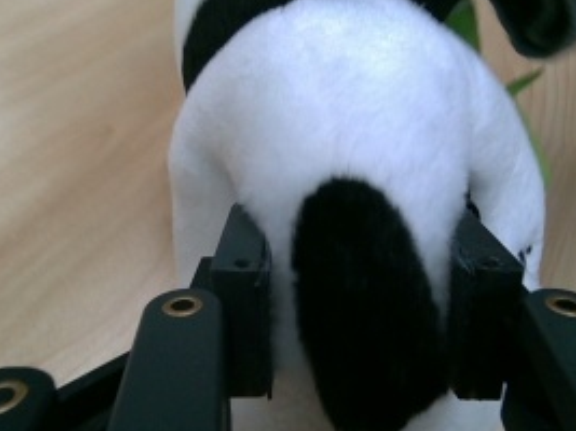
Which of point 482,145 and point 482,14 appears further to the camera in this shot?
point 482,14

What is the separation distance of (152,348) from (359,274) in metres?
0.038

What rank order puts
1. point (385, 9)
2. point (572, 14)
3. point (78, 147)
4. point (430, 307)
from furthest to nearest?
point (78, 147)
point (572, 14)
point (385, 9)
point (430, 307)

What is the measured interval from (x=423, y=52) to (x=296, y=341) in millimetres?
66

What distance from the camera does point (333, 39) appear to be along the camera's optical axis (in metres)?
0.097

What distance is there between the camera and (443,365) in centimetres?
8.4

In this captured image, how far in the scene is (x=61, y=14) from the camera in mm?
298

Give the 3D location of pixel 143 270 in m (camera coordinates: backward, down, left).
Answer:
(-0.211, 0.025, 0.065)

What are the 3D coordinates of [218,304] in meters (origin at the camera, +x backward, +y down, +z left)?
(-0.074, 0.014, 0.011)

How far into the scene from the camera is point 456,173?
96 mm

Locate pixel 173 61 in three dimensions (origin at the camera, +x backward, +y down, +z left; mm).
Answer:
(-293, -96, 71)

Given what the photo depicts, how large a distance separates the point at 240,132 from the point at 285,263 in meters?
0.030

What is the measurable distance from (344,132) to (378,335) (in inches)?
1.51

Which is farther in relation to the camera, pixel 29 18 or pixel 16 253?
pixel 29 18

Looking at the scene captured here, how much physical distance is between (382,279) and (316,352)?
0.020m

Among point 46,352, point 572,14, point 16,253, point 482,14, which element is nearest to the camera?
point 572,14

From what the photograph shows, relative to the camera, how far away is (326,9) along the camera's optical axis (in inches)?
4.65

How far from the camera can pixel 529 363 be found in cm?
7.1

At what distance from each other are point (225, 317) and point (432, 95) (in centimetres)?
6.2

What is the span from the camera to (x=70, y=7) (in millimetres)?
303

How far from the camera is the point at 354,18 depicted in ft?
0.382

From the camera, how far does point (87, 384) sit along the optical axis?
68 millimetres

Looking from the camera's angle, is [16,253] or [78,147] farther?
[78,147]
